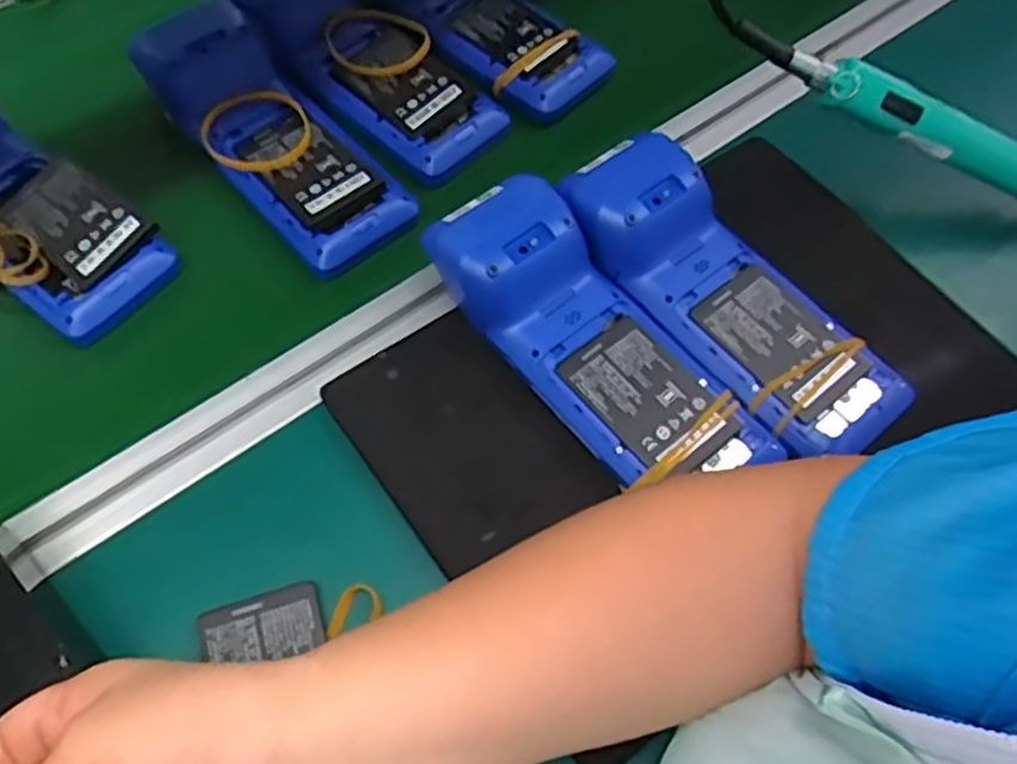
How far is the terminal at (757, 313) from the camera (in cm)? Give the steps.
Endpoints: (595, 160), (868, 446)
Real span ~ 22.3 cm
Span in the image = sqrt((868 - 595)**2 + (446 - 160)**2) = 395 px
Focal length ~ 810 px
Depth = focal length * real span / span in the image = 810 * 22.3 / 395 = 45.7 cm
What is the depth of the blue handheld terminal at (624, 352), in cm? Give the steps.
Endpoints: (475, 197), (719, 471)
Real span ~ 20.2 cm
Span in the image = sqrt((719 - 475)**2 + (471 - 197)**2) = 367 px
Depth = focal length * real span / span in the image = 810 * 20.2 / 367 = 44.6 cm
